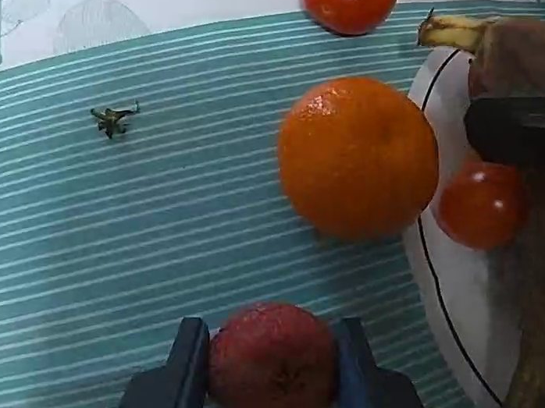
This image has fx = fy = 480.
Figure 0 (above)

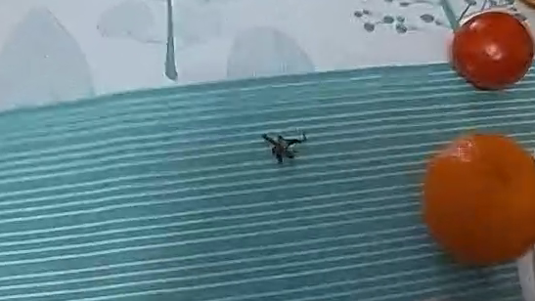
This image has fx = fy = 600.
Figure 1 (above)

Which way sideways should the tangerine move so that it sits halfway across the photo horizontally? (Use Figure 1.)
left
